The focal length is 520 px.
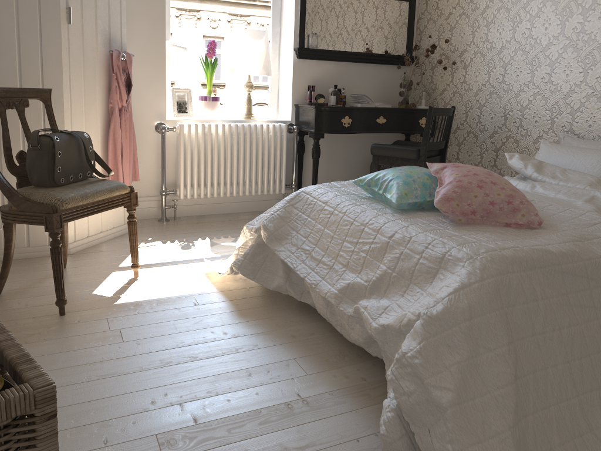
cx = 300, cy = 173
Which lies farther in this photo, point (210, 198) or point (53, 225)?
point (210, 198)

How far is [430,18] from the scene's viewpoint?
165 inches

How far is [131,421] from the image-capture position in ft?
4.72

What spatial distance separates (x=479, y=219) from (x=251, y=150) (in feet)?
7.44

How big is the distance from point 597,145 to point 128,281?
251 centimetres

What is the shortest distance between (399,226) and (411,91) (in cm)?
259

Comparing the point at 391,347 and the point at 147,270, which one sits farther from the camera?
the point at 147,270

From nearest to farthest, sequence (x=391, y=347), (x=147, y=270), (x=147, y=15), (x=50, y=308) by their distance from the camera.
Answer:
1. (x=391, y=347)
2. (x=50, y=308)
3. (x=147, y=270)
4. (x=147, y=15)

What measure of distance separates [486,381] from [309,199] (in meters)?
1.19

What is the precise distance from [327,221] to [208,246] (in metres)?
1.22

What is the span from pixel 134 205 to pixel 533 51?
2597 millimetres

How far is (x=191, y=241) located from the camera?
3.15 metres

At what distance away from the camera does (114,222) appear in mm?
3170

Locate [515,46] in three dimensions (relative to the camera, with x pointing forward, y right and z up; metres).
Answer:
(3.43, 1.42, 0.84)

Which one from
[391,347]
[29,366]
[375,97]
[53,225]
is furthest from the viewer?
[375,97]

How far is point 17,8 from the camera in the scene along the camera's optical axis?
8.38 feet

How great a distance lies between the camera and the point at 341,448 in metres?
1.36

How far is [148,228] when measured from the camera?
3380 mm

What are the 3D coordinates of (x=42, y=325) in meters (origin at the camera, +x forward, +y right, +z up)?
(1.99, -0.99, -0.58)

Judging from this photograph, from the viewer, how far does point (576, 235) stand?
5.17 ft

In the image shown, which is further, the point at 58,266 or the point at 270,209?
the point at 270,209

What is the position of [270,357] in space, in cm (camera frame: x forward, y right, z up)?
(181, -11, -64)

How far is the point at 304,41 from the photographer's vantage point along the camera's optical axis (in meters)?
3.92
